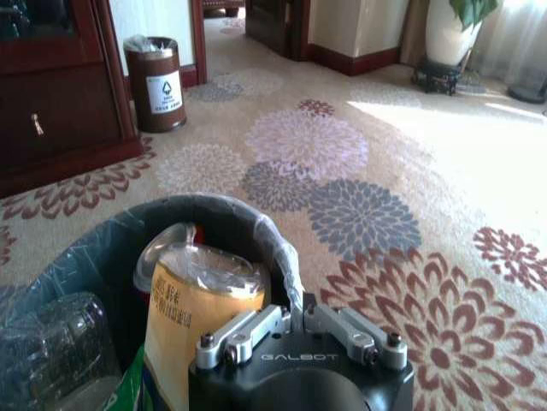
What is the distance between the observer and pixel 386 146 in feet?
4.144

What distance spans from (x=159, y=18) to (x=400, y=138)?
4.292 ft

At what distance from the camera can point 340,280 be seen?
742 millimetres

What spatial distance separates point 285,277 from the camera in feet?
0.599

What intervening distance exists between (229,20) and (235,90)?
5.932ft

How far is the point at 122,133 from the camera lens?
1.054m

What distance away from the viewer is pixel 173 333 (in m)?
0.150

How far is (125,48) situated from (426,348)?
1.293 m

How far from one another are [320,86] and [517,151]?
1.048 metres

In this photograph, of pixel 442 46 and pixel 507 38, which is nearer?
pixel 442 46

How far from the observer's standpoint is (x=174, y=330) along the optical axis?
150 millimetres

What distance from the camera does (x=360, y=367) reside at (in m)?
0.118

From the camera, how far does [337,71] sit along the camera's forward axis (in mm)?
2005

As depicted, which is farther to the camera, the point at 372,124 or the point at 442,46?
the point at 442,46

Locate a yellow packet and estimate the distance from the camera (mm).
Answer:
(195, 312), 147 mm

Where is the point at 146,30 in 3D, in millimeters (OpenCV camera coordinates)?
(-673, -698, 1427)

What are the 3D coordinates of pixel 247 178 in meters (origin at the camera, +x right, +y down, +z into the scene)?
(-0.109, -0.090, 1.039)

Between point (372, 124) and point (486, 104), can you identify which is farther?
point (486, 104)
